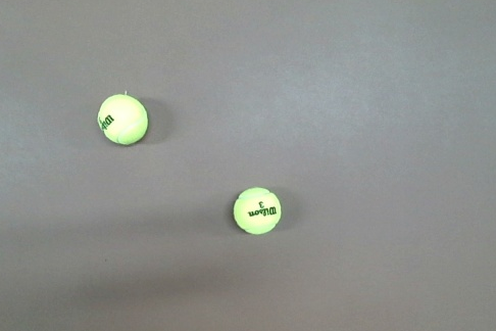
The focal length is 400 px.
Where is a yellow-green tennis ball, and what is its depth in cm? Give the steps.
Location: (257, 207)
Opposite edges: (240, 194), (273, 227)
Span in the image = sqrt((273 - 240)^2 + (227 - 194)^2) = 47 px
True span ≈ 6.7 cm
Depth = focal length * true span / span in the image = 400 * 6.7 / 47 = 57.0 cm
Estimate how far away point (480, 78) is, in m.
0.573
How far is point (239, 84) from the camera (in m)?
0.579
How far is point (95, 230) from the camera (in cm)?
62.2
